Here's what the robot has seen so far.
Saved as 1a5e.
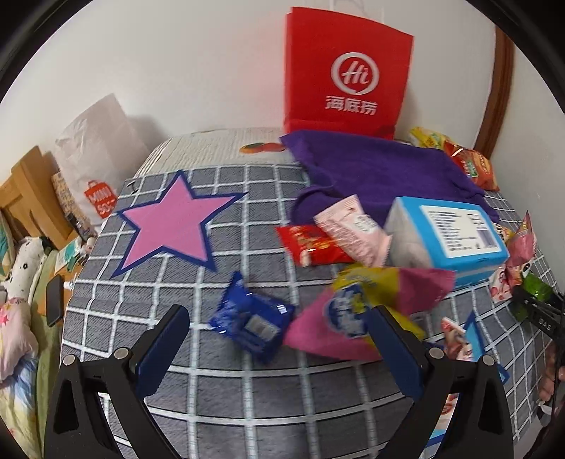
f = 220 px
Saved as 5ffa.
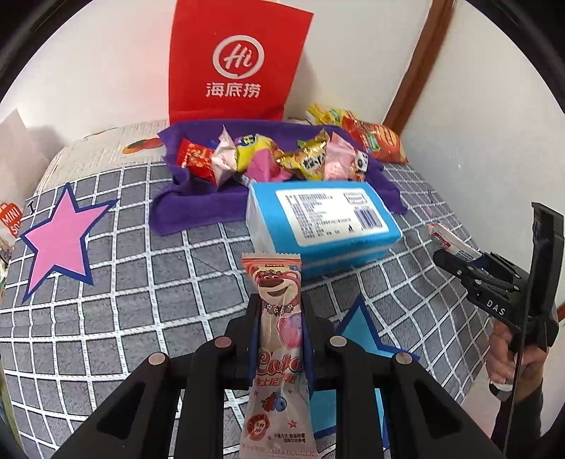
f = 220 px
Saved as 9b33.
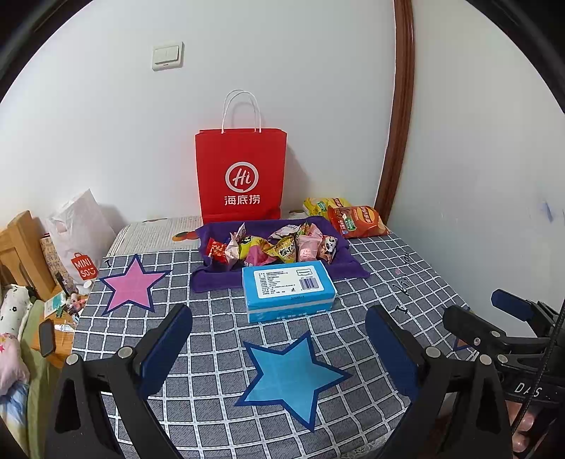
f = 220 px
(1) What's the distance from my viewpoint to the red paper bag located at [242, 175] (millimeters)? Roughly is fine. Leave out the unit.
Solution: 522
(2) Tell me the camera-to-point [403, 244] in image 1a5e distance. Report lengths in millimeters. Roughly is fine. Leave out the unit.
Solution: 187
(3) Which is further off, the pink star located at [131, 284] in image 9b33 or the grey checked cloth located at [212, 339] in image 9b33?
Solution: pink star
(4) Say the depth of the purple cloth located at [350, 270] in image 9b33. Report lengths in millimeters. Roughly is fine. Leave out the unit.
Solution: 464
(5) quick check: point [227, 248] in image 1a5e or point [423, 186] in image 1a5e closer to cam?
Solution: point [227, 248] in image 1a5e
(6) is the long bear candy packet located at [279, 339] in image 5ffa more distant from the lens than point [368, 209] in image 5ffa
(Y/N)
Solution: N
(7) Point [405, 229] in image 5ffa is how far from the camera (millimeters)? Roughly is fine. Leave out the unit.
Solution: 315
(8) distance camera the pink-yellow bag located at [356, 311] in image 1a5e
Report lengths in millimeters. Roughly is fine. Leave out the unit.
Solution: 124
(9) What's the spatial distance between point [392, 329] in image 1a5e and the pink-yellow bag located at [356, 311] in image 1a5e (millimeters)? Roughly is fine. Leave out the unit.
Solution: 43
